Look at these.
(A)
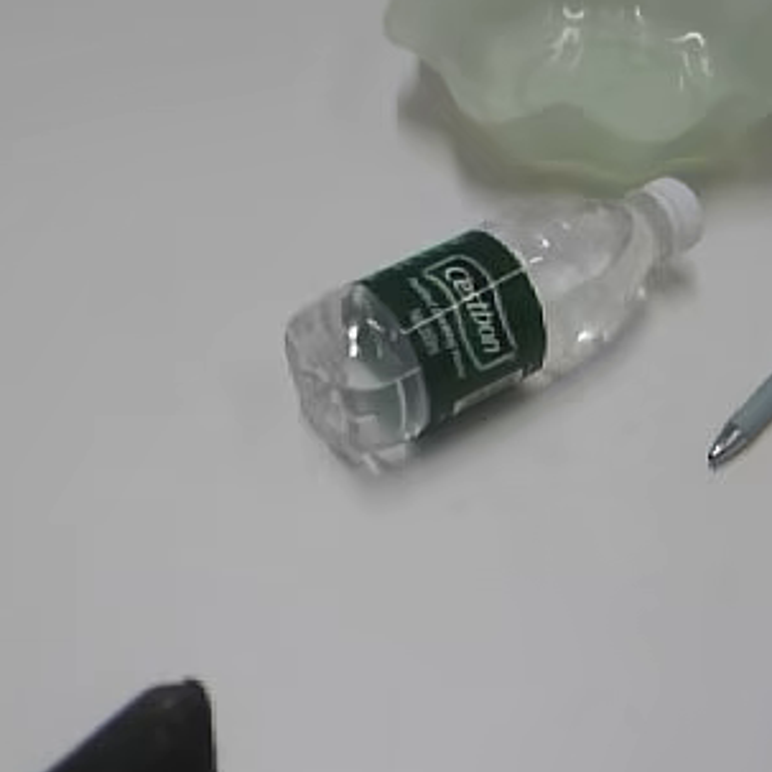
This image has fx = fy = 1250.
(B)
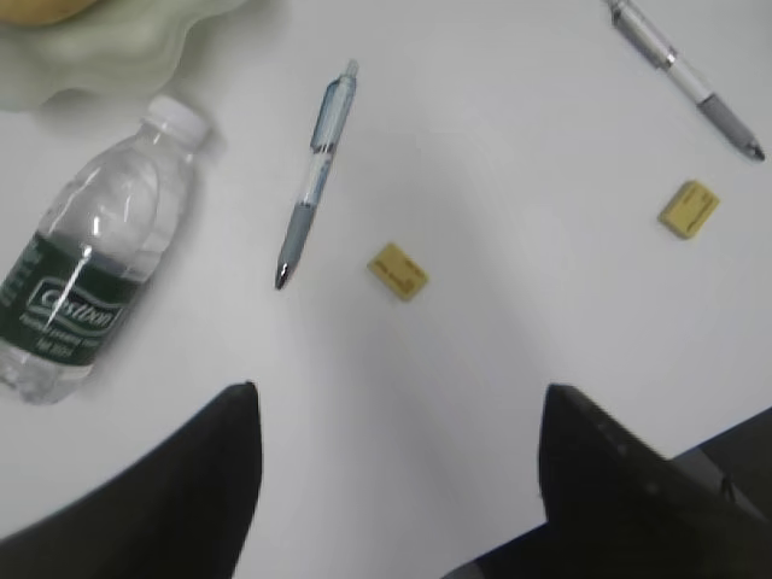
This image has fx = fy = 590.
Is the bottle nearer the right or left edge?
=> left
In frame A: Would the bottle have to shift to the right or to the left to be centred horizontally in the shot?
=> left
